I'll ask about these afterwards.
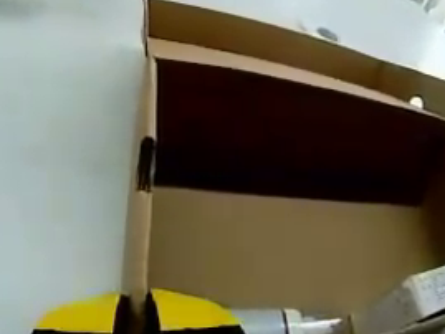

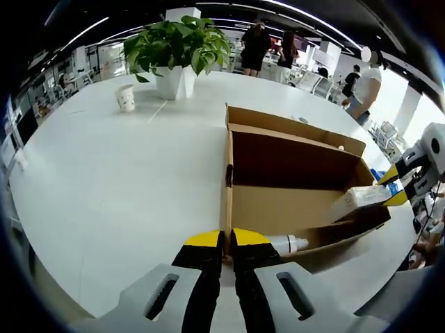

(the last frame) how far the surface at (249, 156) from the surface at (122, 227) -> 22.5 cm.
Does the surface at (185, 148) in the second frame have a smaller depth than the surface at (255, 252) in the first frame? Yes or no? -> No.
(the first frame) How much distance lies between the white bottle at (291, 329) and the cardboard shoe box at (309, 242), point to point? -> 7.4 cm.
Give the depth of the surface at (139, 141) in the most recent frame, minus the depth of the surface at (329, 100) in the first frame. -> 7.2 cm.
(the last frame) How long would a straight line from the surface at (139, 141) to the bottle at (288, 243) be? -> 35.2 cm.
